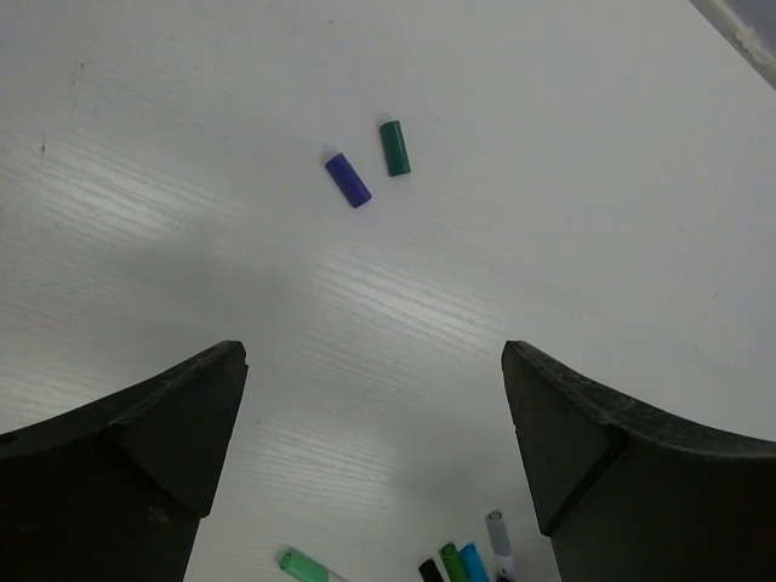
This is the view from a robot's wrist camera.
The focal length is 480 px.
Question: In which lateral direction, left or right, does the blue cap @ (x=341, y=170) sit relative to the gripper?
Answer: left

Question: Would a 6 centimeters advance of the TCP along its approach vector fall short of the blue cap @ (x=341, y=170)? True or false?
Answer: True.

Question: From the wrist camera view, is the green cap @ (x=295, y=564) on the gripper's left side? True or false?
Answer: True.

